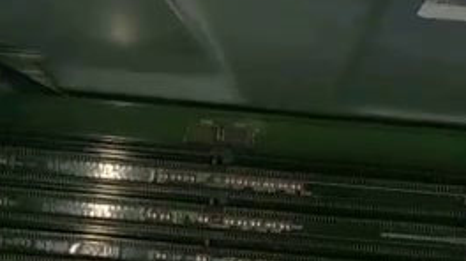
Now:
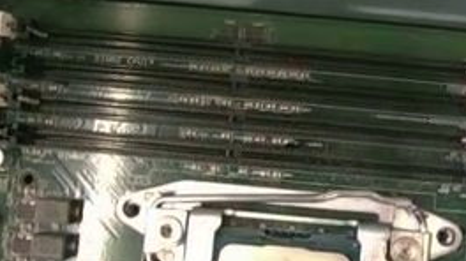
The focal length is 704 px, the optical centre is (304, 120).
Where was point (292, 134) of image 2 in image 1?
[280, 257]
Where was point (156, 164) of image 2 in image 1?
out of view
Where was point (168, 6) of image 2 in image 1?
[134, 103]
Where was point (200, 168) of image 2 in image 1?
out of view
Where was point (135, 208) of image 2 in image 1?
out of view
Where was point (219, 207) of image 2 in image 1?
out of view
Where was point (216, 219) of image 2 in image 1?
out of view
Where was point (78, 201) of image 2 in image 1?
out of view
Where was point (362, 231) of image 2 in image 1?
out of view
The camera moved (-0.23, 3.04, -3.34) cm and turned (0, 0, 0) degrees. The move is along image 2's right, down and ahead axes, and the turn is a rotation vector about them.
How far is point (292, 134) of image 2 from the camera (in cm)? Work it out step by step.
In image 1: (280, 257)
Lens distortion: small
Without the rotation = (280, 257) rotated by (0, 0, 0) degrees = (280, 257)
Shift in y = 257 - 134 = 123 px
Pixels from centre = 257 - 120 = 137 px
Depth = (focal length × move down - pixels from centre × move ahead) / shift = (704 × 3.04 - 137 × (-3.34)) / 123 = (2140.16 - (-457.58)) / 123 = 2597.74 / 123 = 21.1 cm
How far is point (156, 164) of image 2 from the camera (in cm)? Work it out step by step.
In image 1: out of view, so can't triangulate
Estimated depth ≈ 21.0 cm
